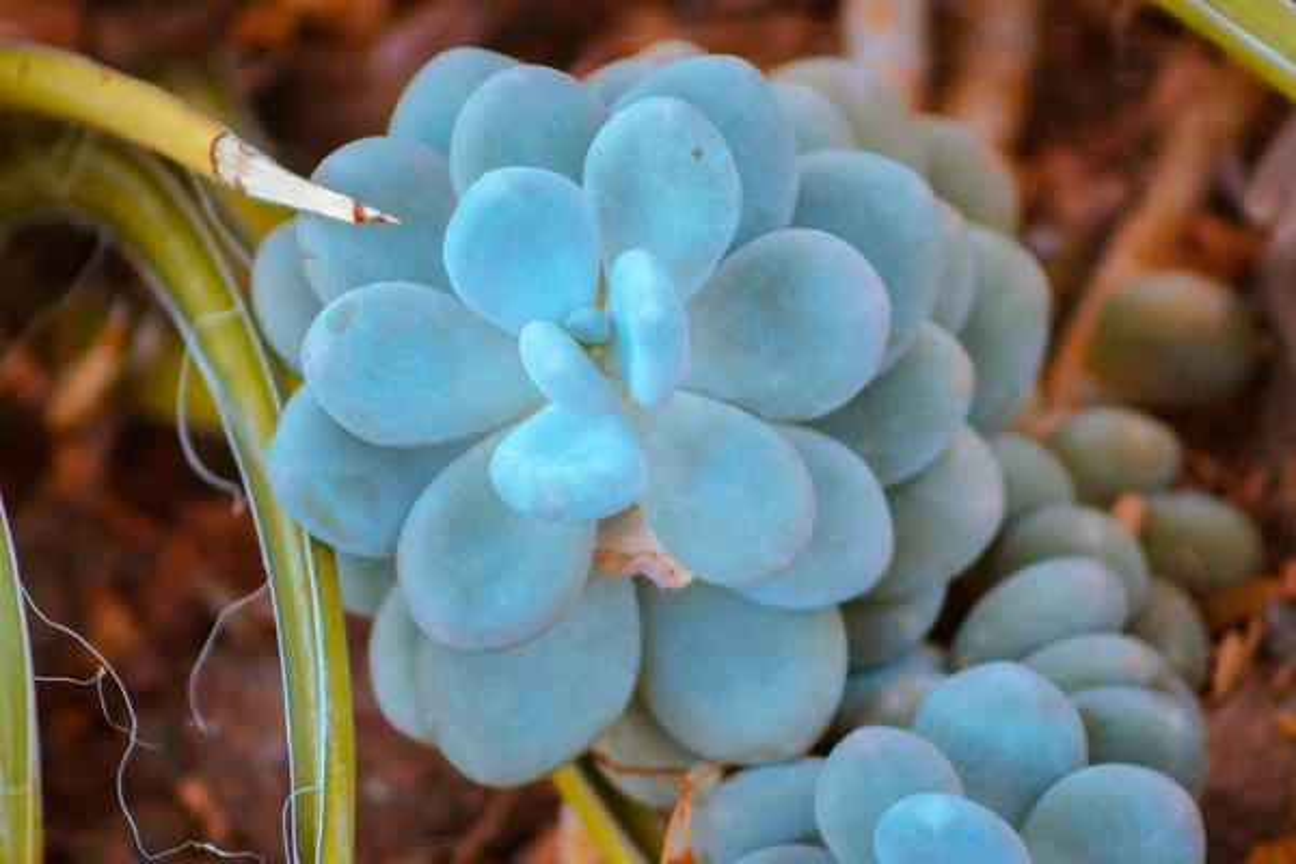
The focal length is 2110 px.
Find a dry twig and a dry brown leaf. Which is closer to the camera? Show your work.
Dry twig: pixel (1156, 214), depth ≈ 30.4 cm
Dry brown leaf: pixel (1238, 601), depth ≈ 25.8 cm
Compare the depths: 25.8 < 30.4
Closer: dry brown leaf
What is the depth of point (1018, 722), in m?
0.210
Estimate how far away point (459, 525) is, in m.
0.204
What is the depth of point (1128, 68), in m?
0.314
